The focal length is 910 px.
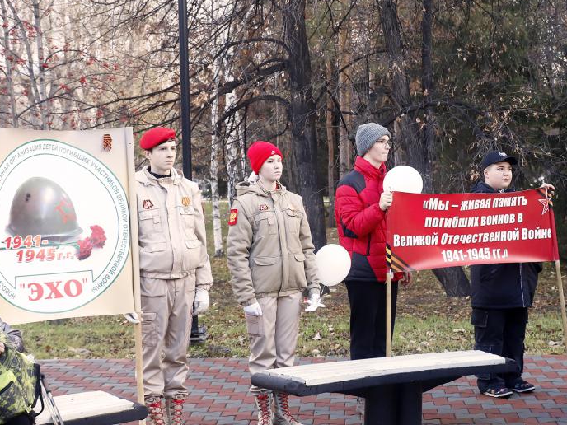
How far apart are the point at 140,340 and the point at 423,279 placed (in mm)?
14077

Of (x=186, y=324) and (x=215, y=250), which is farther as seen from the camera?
(x=215, y=250)

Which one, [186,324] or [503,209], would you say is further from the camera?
[503,209]

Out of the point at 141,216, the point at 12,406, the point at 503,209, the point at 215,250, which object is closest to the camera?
the point at 12,406

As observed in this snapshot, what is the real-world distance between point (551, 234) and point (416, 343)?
3.02 metres

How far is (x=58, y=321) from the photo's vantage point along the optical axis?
43.8 feet

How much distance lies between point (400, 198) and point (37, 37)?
26.0 ft

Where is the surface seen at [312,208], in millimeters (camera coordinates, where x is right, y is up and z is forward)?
(503, 63, 15768)

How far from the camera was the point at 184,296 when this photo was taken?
19.5 feet

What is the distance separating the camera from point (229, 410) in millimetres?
7023

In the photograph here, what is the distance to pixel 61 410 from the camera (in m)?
5.08

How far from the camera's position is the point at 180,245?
19.3ft

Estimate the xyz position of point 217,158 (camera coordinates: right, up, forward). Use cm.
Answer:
(-112, 92, 1565)

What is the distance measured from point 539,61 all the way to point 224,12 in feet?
17.1

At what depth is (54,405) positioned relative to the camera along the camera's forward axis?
474 cm

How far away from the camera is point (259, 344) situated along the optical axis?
6.13 m

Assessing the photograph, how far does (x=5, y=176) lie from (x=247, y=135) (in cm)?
1031

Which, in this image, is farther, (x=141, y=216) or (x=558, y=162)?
(x=558, y=162)

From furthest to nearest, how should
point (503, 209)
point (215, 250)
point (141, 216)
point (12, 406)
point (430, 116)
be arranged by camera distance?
point (215, 250) → point (430, 116) → point (503, 209) → point (141, 216) → point (12, 406)

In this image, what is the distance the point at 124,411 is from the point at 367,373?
1.50m

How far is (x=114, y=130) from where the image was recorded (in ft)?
19.4

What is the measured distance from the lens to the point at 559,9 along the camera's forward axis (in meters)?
15.0

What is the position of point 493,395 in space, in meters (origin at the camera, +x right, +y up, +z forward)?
(1.65, -1.44, 7.21)
